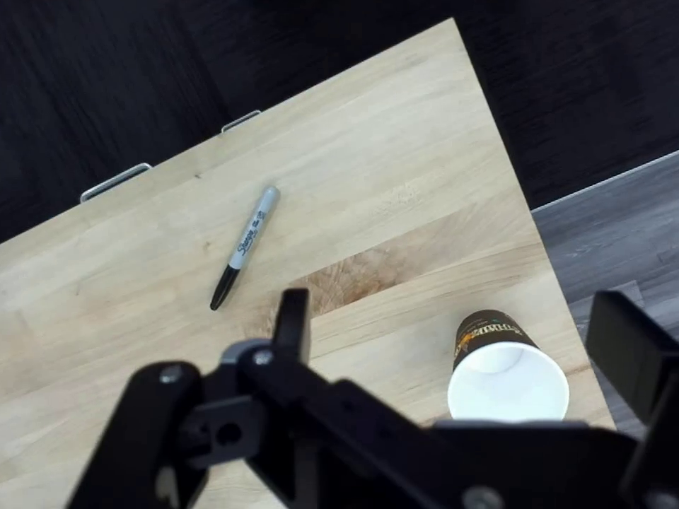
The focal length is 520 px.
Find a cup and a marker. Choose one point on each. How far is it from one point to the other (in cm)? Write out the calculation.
Cup: at (509, 382), depth ≈ 46.3 cm
Marker: at (270, 195), depth ≈ 47.1 cm
Difference across the image ≈ 27.3 cm
Depth difference = 47.1 - 46.3 = 0.8 cm
Total distance = √(difference across the image² + depth difference²) = √(27.3² + 0.8²) = 27.3 cm
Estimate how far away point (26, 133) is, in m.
1.400
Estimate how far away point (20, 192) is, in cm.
144.2
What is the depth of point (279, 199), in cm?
47.9
